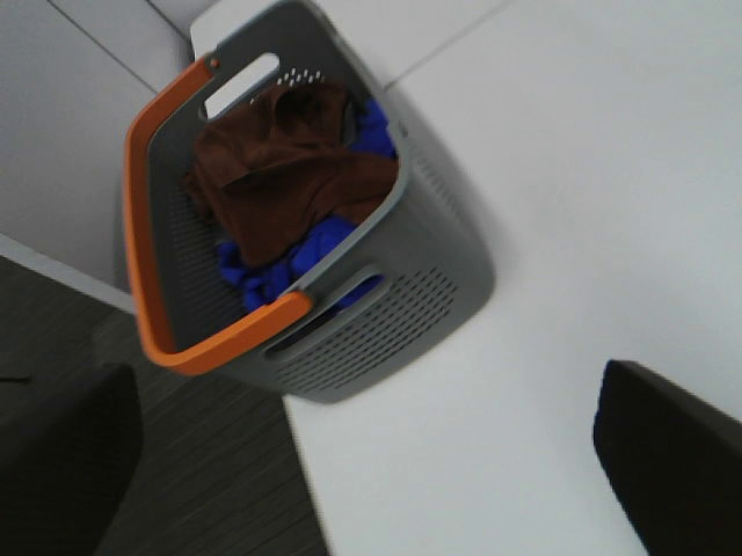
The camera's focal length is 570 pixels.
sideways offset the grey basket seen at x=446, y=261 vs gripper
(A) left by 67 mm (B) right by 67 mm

(B) right by 67 mm

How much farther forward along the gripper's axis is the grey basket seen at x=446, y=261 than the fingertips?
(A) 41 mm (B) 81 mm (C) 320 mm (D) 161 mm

(C) 320 mm

